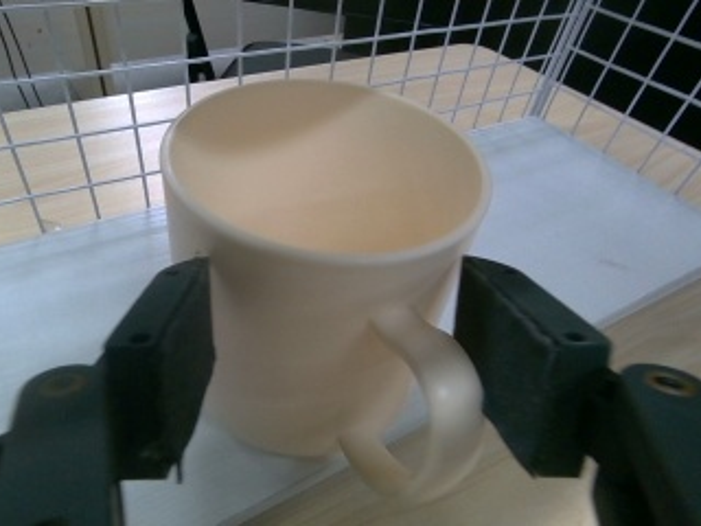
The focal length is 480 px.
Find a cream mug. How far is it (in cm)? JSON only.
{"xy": [342, 292], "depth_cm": 8.7}
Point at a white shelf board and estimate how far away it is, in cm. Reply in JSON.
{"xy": [23, 303], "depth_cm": 19.1}
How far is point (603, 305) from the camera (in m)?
0.215
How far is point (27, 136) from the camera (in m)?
0.299
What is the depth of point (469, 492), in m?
0.168
